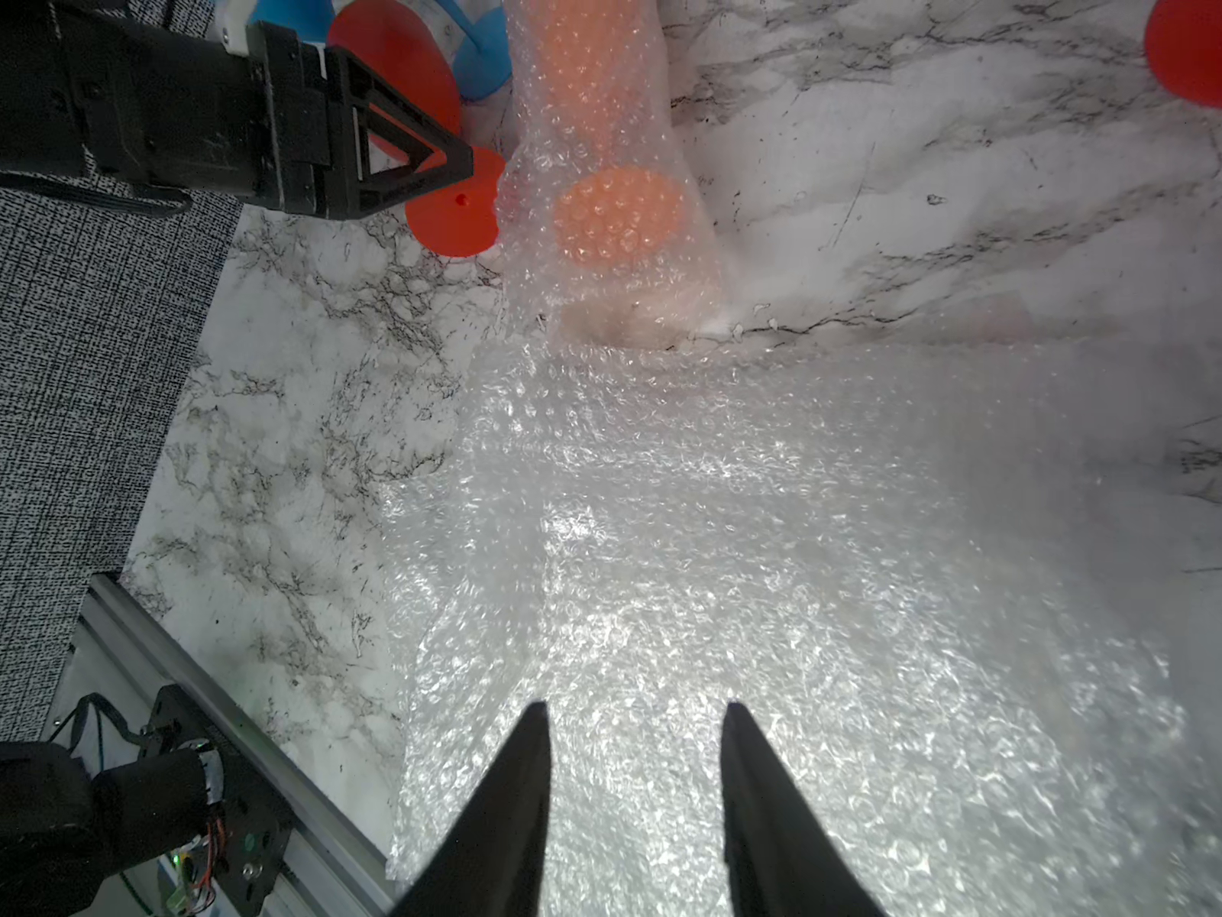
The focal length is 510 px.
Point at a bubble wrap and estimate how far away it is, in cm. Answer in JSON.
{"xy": [804, 536], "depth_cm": 24.3}
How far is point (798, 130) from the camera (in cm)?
28.8
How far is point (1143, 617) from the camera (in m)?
0.189
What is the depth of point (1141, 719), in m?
0.184
